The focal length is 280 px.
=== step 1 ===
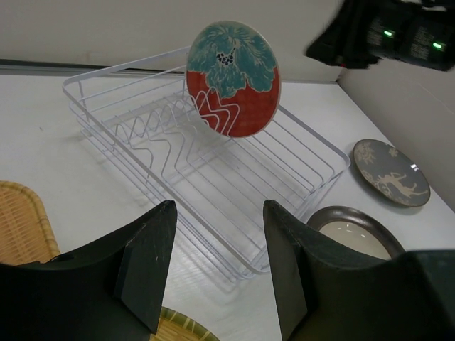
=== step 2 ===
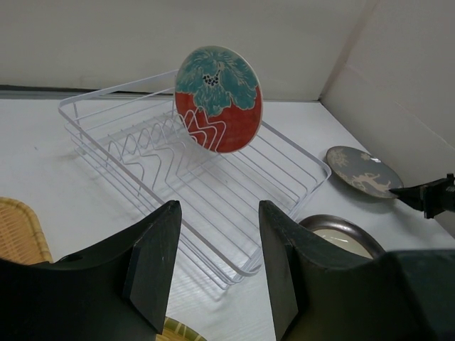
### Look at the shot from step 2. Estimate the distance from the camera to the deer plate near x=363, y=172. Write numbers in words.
seventy-six centimetres

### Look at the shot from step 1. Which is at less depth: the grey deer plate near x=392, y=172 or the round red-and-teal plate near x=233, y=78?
the round red-and-teal plate

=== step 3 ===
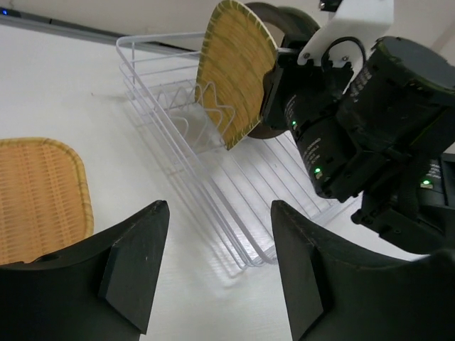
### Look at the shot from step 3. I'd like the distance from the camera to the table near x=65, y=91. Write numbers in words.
forty-seven centimetres

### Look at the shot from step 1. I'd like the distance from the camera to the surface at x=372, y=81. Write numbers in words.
ninety centimetres

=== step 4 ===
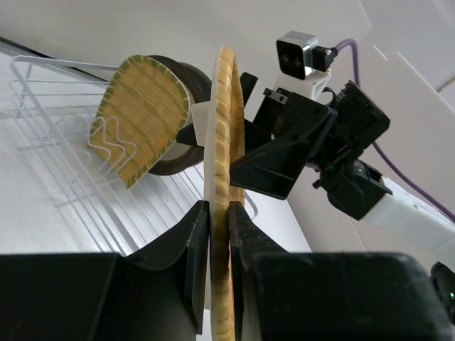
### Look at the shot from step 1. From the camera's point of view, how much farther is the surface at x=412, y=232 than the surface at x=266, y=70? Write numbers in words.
thirteen centimetres

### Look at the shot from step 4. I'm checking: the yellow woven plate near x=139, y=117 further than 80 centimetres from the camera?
no

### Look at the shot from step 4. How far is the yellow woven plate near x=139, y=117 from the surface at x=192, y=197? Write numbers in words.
twenty-four centimetres

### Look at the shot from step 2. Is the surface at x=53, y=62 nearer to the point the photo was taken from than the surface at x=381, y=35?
yes

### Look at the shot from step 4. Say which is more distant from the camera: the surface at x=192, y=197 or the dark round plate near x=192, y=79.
the surface at x=192, y=197

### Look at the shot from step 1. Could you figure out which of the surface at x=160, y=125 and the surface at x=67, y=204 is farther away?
the surface at x=160, y=125

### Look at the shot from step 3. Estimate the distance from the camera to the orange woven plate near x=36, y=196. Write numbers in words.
thirty-six centimetres

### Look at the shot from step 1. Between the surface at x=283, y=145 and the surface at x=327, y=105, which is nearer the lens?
the surface at x=283, y=145

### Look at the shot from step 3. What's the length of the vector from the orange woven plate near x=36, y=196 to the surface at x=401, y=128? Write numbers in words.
forty-one centimetres

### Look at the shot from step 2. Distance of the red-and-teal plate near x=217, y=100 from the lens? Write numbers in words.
fifty-five centimetres

